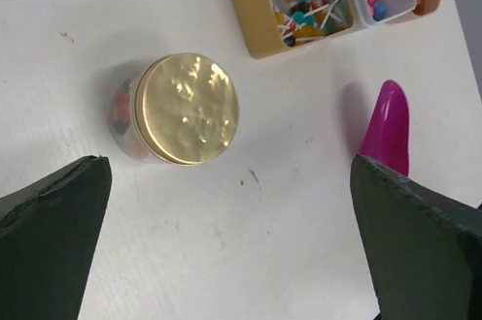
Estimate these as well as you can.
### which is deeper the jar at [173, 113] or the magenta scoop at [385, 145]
In terms of distance to the camera, between the jar at [173, 113] and the magenta scoop at [385, 145] the larger belongs to the magenta scoop.

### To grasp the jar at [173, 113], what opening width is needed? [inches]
The real-world width of the jar at [173, 113] is close to 3.9 inches.

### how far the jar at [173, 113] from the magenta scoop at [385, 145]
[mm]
The actual distance between the jar at [173, 113] and the magenta scoop at [385, 145] is close to 285 millimeters.

